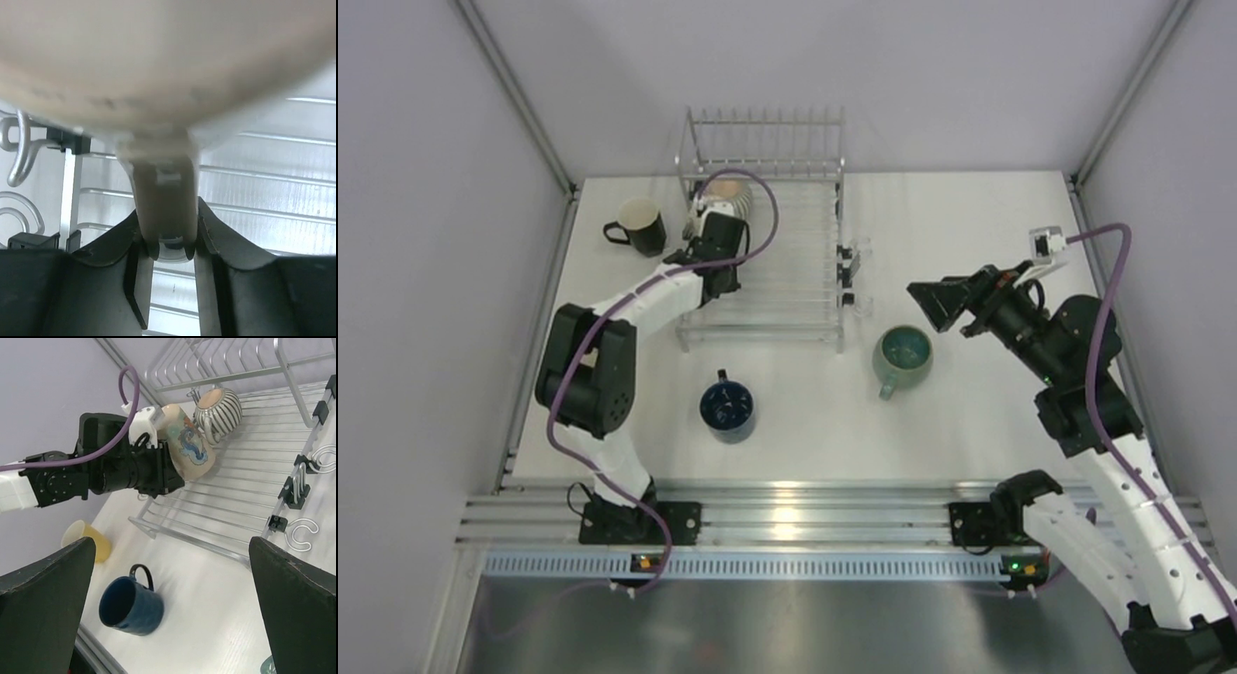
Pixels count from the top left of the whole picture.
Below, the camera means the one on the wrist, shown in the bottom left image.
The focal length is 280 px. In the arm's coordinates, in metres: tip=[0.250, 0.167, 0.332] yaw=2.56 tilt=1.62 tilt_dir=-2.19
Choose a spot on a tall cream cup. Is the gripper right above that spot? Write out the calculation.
Tall cream cup: at (189, 443)
Spot straight below the gripper: (318, 667)
Offset right in the image ≈ -0.085 m
Offset up in the image ≈ 0.373 m
Image right, in the arm's axes = (cos(yaw), sin(yaw)) = (cos(2.56), sin(2.56)) = (-0.836, 0.549)
Image up, in the arm's axes = (-sin(yaw), cos(yaw)) = (-0.549, -0.836)
Move = offset right · image right + offset up · image up = -0.085 · (-0.836, 0.549) + 0.373 · (-0.549, -0.836) = (-0.134, -0.358) m
Target = tip + move = (0.250, 0.167) + (-0.134, -0.358) = (0.116, -0.191) m
Distance to move = √((-0.134)² + (-0.358)²) = 0.382 m
Lined up (within 0.02 m)? 0.382 ≥ 0.02, so no
